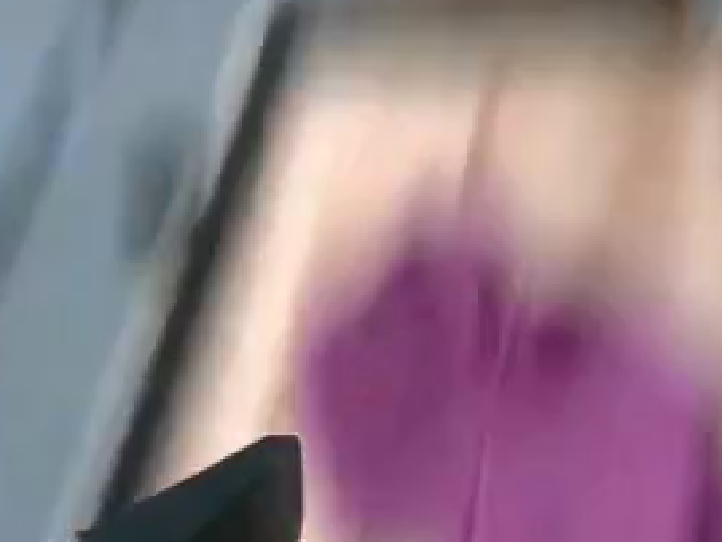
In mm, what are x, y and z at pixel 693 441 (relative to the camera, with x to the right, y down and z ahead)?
(155, 79, 385)

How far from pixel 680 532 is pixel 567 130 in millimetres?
283

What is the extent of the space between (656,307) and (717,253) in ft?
0.18

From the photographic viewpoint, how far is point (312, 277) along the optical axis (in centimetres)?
54.6

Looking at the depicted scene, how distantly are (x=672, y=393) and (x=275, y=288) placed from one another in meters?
0.26

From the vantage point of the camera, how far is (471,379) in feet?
1.53

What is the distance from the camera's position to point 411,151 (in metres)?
0.58

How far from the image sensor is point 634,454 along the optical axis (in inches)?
15.64

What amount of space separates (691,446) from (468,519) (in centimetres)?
11.4

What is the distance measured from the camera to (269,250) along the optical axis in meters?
0.57

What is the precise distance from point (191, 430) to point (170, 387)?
0.116 feet

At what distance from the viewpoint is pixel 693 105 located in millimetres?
539

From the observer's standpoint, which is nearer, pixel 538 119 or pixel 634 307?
pixel 634 307

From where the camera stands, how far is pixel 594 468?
1.330ft

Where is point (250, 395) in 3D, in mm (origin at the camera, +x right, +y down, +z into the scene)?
(-62, 74, 522)

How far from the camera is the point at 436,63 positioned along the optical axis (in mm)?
615

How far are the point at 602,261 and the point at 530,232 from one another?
0.05 m

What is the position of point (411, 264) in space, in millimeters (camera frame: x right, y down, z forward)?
(31, -3, 496)

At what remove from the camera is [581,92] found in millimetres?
571
